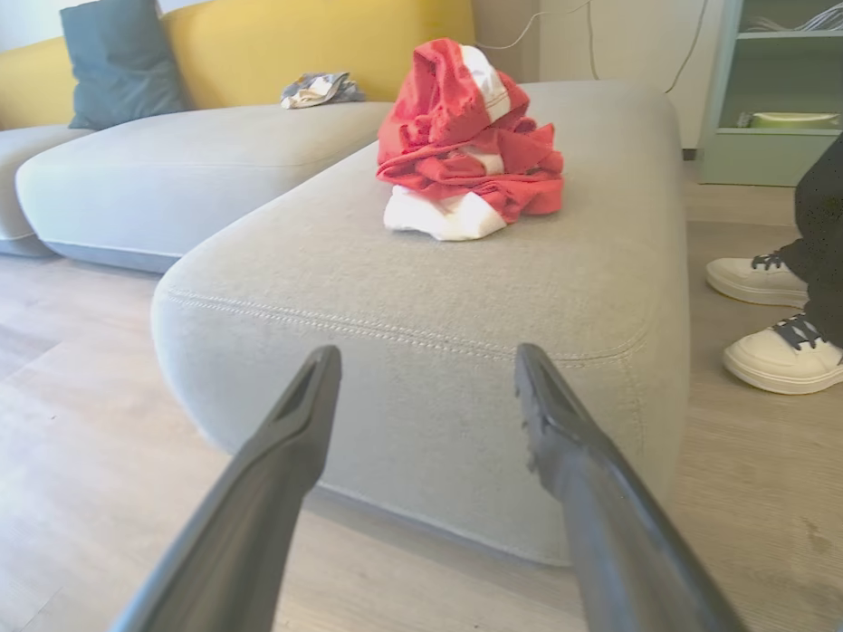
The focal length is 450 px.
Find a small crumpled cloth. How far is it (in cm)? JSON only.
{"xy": [316, 89], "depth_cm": 111.7}
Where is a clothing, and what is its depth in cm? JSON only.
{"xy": [466, 145], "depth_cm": 42.0}
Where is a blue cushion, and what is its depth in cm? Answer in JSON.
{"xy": [121, 61], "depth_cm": 136.2}
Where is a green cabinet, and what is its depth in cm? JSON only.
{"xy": [770, 82], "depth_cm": 136.5}
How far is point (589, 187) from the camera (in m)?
0.49
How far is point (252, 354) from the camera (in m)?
0.43
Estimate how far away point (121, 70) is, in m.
1.37
